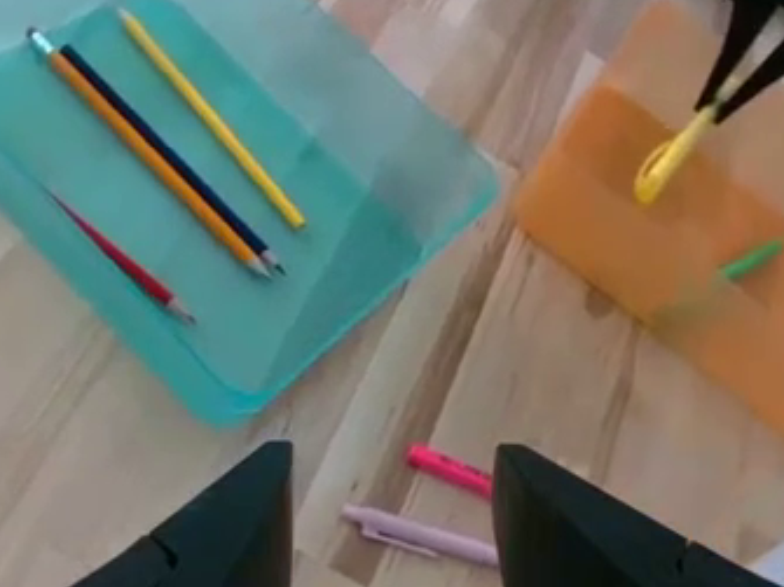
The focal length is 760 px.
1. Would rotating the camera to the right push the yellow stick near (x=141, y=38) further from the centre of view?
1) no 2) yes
2
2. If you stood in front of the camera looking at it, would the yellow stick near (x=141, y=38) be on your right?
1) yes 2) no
1
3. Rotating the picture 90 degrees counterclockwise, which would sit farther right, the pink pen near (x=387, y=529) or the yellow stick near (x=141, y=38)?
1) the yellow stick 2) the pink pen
2
